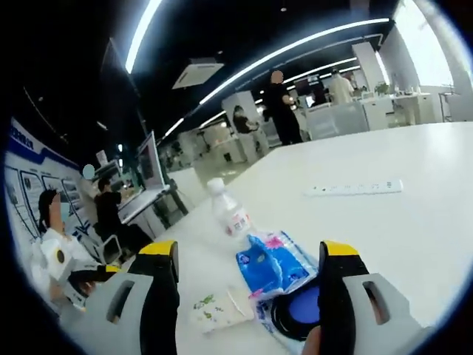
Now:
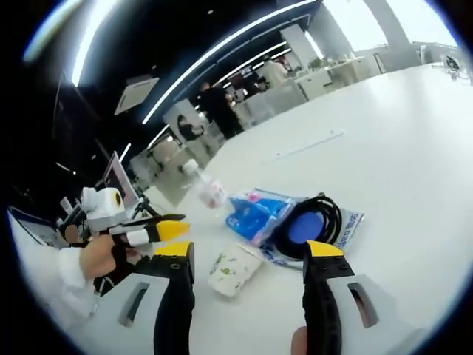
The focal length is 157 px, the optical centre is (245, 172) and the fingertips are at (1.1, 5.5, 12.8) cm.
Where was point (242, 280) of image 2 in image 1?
[222, 327]
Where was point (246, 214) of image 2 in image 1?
[258, 262]
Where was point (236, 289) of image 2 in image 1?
[212, 331]
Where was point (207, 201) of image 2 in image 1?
[224, 227]
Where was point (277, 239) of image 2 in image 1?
[277, 307]
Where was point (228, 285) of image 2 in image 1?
[206, 327]
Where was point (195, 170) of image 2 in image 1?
[219, 191]
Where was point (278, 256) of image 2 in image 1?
[269, 319]
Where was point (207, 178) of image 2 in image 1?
[231, 204]
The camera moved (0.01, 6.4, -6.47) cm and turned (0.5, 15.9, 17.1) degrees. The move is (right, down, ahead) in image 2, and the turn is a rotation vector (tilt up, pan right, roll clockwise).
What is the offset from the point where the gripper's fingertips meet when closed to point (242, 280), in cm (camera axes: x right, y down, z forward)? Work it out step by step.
Same point in image 1: (222, 327)
Lens distortion: too large to triangulate
Estimated depth ~ 19.3 cm
Right of the camera ~ -0.4 cm
Down from the camera ~ 16.1 cm
Offset = (right, down, depth) - fingertips = (-0.4, 16.1, 19.3) - (1.1, 5.5, 12.8) = (-1.5, 10.6, 6.5) cm
Between the fingers? no
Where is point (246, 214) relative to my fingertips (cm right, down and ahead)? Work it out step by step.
Same point in image 1: (258, 262)
Lens distortion: too large to triangulate
Estimated depth ~ 29.5 cm
Right of the camera ~ 0.2 cm
Down from the camera ~ 8.1 cm
Offset = (right, down, depth) - fingertips = (0.2, 8.1, 29.5) - (1.1, 5.5, 12.8) = (-0.9, 2.6, 16.7) cm
Between the fingers? no
